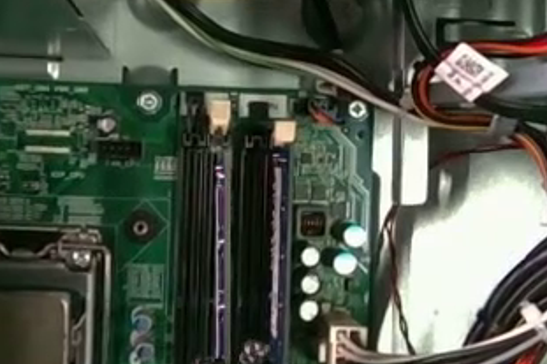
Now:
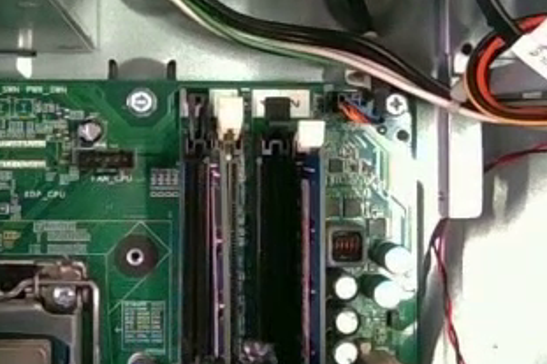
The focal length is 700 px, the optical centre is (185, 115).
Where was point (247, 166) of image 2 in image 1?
[233, 156]
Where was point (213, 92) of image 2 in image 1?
[208, 95]
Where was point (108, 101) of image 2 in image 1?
[121, 100]
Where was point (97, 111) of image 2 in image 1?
[112, 108]
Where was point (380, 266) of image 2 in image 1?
[340, 241]
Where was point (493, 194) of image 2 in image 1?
[438, 185]
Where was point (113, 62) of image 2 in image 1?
[126, 68]
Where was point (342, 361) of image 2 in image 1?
[305, 316]
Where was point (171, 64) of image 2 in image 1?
[174, 71]
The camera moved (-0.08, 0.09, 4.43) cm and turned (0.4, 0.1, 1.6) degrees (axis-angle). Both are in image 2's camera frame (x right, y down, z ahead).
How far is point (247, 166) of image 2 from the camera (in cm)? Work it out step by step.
Same point in image 1: (233, 156)
Lens distortion: small
With the camera's turn undone = (233, 156) rotated by (-0.4, -0.1, -1.6) degrees = (233, 160)
Shift in x = 233 − 247 = -14 px
Pixels from centre = 233 − 185 = 48 px
Depth = (focal length × move right − pixels from centre × move ahead) / shift = (700 × (-0.08) − 48 × 4.43) / (-14) = (-56 − 212.64) / (-14) = -268.64 / (-14) = 19.2 cm
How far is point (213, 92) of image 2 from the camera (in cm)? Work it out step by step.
Same point in image 1: (208, 95)
Lens distortion: small
With the camera's turn undone = (208, 95) rotated by (-0.4, -0.1, -1.6) degrees = (206, 99)
Shift in x = 206 − 213 = -7 px, too small to triangulate
Depth ≈ 19.6 cm
